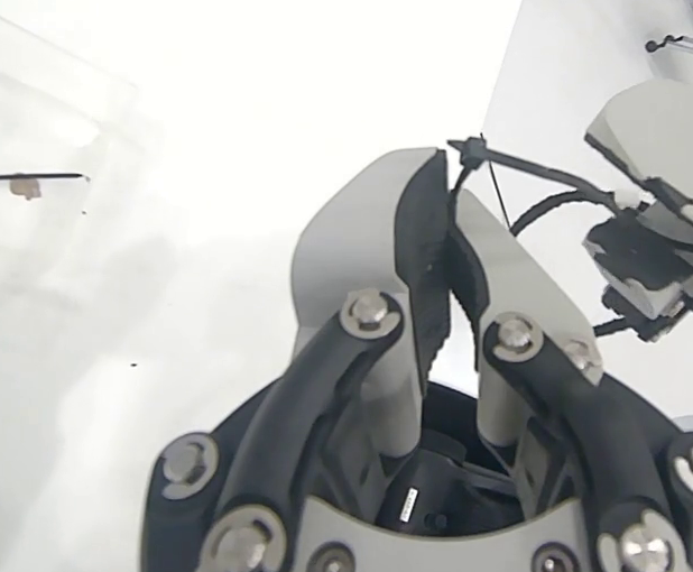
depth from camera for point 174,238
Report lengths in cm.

30.6

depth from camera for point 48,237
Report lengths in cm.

27.2

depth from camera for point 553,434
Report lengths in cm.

7.9

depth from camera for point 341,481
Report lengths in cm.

8.8

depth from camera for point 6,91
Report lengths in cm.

26.8

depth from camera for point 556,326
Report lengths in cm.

9.0

